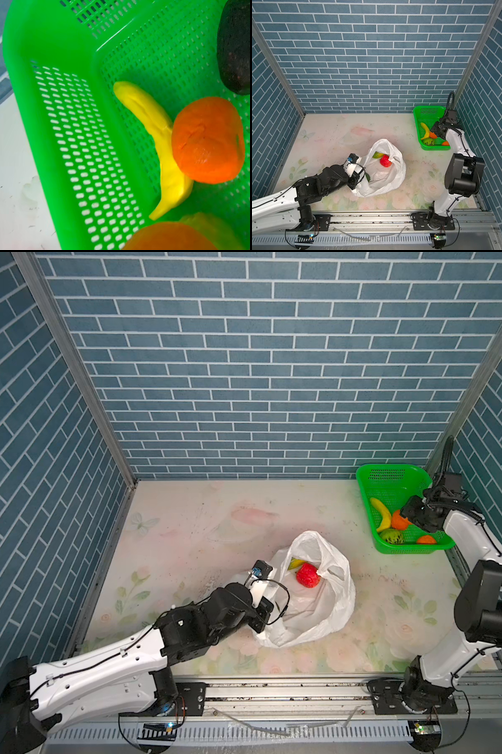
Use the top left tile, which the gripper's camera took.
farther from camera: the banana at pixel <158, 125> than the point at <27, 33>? no
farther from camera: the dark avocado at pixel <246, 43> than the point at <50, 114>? no
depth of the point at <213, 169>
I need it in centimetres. 16.4 centimetres
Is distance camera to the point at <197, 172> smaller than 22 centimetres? yes
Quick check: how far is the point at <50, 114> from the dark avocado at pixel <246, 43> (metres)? 0.190 metres
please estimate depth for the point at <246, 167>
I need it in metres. 0.205 metres
